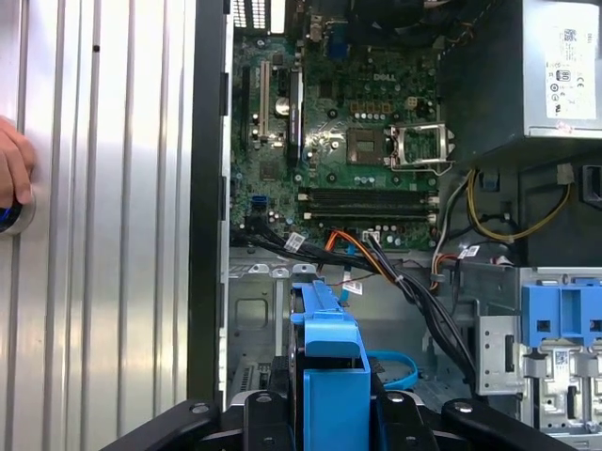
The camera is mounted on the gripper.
**Question:** camera to the bare metal bay floor near column 253, row 309 distance pls
A. 62.7 centimeters
B. 43.0 centimeters
**Answer:** B

**Question:** What distance is the spot at pixel column 283, row 189 from the camera at?
A. 87.5 centimeters
B. 60.7 centimeters
C. 42.2 centimeters
**Answer:** C

**Question:** how far between the spot at pixel column 392, row 86 and the bare metal bay floor near column 253, row 309
A. 8.4 centimeters
B. 30.6 centimeters
C. 16.1 centimeters
**Answer:** B

**Question:** how much behind the spot at pixel column 594, row 321 is the spot at pixel column 169, row 311
A. 13.6 centimeters
B. 44.8 centimeters
C. 24.7 centimeters
**Answer:** A

**Question:** Can you measure the spot at pixel column 169, row 311 to the spot at pixel column 283, row 189?
A. 27.0 centimeters
B. 18.9 centimeters
**Answer:** B

**Question:** is the spot at pixel column 418, row 188 closer than 80 centimeters to the camera
A. No
B. Yes
**Answer:** B

